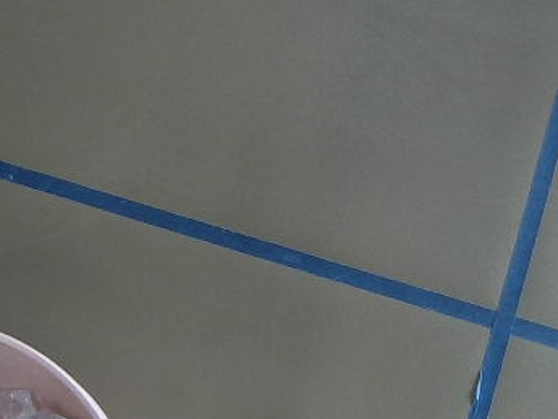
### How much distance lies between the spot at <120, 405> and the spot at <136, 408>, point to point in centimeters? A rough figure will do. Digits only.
1

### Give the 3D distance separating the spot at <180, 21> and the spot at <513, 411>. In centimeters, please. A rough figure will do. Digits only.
29

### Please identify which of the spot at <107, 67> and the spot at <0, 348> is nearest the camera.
spot at <0, 348>

